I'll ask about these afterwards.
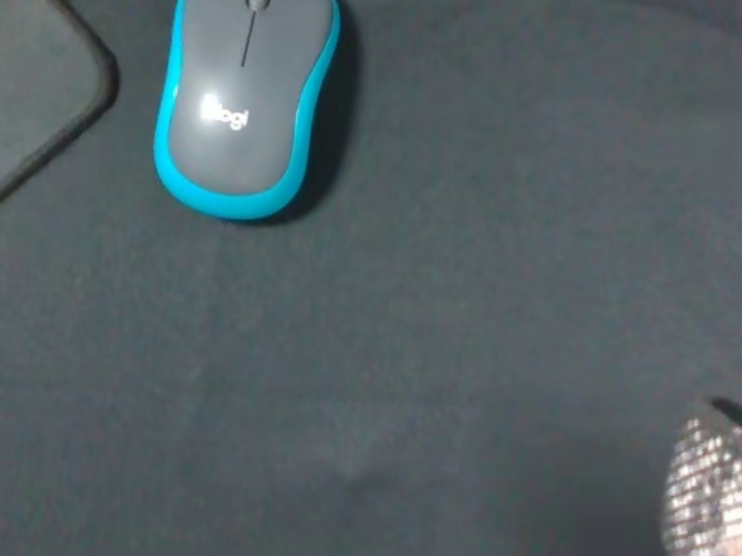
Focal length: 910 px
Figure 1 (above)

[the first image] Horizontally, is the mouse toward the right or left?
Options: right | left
left
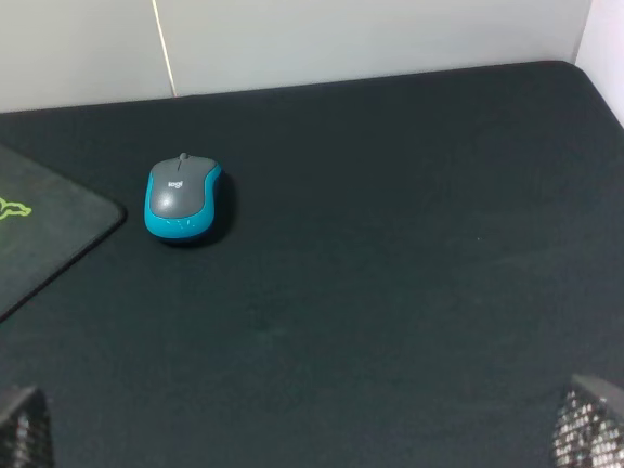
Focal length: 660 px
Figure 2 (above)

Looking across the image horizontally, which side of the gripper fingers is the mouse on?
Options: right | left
left
